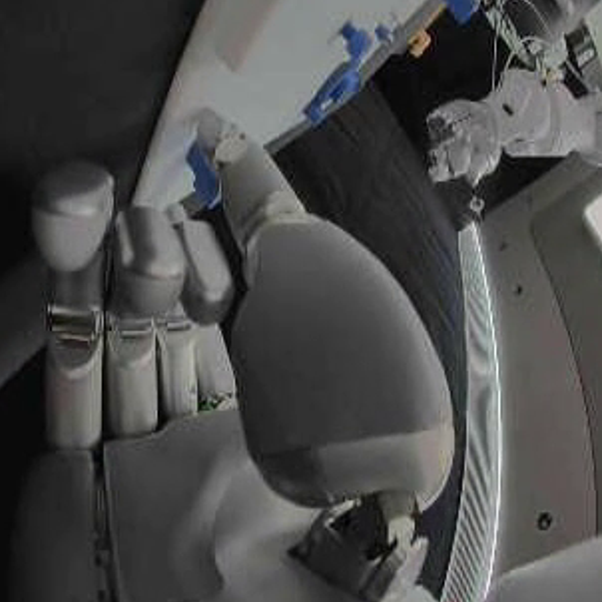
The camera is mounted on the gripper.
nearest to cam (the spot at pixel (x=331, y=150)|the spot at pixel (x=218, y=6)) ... the spot at pixel (x=218, y=6)
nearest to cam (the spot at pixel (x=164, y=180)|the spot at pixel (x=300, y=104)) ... the spot at pixel (x=164, y=180)
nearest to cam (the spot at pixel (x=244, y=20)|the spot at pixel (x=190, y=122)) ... the spot at pixel (x=244, y=20)
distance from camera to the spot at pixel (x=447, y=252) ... 2237 millimetres
